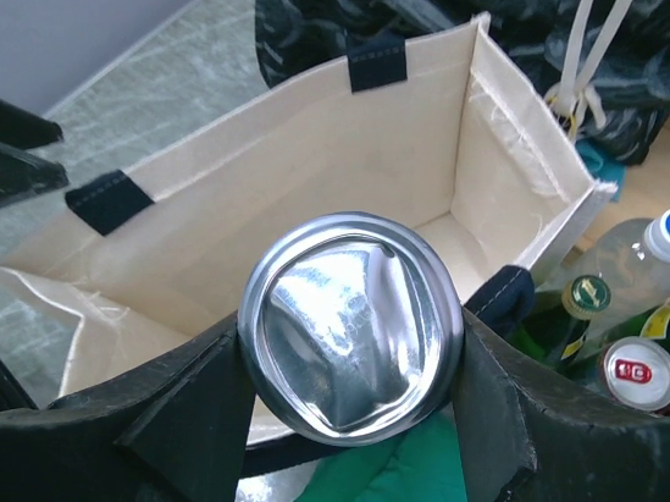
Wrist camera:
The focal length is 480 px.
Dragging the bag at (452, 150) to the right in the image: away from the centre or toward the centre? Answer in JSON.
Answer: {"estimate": "away from the centre"}
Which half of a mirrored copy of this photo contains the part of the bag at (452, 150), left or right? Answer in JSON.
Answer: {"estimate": "left"}
